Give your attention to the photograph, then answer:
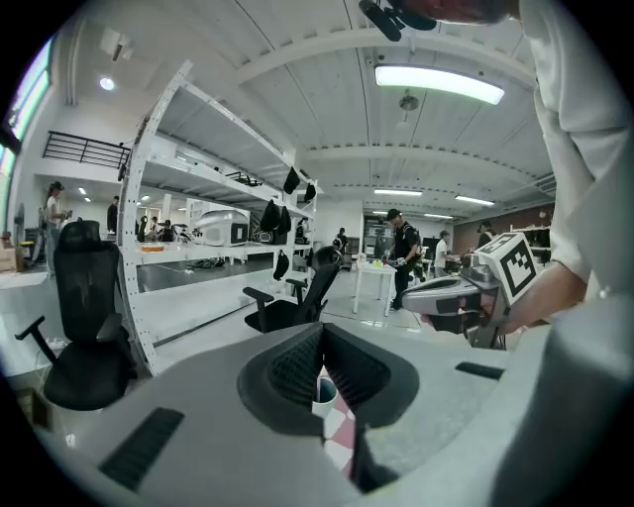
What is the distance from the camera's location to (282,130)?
177.0 cm

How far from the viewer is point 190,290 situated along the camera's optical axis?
3.074ft

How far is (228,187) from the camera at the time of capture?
31.62 inches

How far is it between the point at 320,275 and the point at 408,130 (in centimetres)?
247.3

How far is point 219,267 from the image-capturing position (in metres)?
2.966

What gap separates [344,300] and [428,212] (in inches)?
168.85

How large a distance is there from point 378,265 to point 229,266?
10.322 ft

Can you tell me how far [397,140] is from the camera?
194.9 cm

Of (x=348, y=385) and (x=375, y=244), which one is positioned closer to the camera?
(x=348, y=385)

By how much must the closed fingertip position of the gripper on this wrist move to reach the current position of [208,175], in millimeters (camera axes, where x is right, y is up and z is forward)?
(-575, 444, 516)

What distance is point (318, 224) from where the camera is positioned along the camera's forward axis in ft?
16.017

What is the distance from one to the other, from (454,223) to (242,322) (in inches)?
257.51

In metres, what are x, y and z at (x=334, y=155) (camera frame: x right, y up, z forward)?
(0.296, 1.730, 2.444)

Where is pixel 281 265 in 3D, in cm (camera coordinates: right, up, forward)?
(-33.1, -13.6, 134.2)

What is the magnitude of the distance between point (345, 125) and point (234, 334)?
2963mm

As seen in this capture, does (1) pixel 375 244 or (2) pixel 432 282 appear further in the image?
(1) pixel 375 244

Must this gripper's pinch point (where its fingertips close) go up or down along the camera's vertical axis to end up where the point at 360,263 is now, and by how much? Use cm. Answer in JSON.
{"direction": "down", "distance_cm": 16.1}

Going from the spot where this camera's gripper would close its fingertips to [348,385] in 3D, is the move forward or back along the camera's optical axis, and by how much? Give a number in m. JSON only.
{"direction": "back", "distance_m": 0.034}

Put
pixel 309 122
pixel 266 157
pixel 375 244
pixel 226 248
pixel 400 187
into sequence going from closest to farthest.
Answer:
pixel 226 248, pixel 266 157, pixel 309 122, pixel 400 187, pixel 375 244

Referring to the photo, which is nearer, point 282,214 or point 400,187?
point 282,214

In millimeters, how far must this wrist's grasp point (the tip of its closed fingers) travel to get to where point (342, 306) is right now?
2446

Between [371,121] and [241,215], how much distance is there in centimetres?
215.2

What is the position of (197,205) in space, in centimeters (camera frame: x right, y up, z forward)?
(-352.9, 133.9, 359.8)

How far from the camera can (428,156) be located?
198.3cm

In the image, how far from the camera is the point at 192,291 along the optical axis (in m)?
0.933

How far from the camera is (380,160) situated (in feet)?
8.784

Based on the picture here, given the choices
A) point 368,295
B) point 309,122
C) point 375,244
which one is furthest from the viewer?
point 375,244
